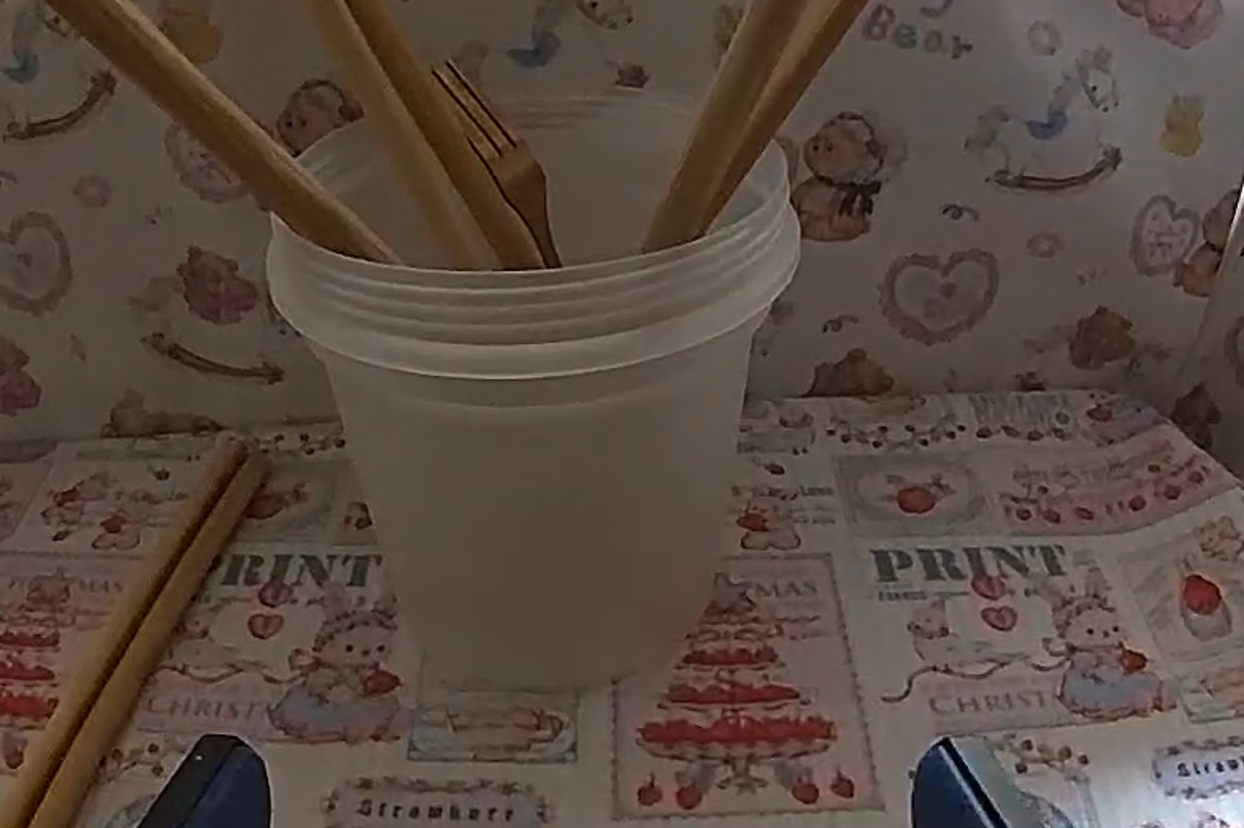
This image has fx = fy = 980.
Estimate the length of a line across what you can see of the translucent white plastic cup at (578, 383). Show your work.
True size ≈ 8.2 cm
Edge pixels: (359, 476), (774, 301)
Size in the image = √((774 − 359)² + (476 − 301)²) = 450 px
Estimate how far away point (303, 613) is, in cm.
22.8
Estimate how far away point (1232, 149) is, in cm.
23.0
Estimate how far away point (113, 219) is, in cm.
23.5
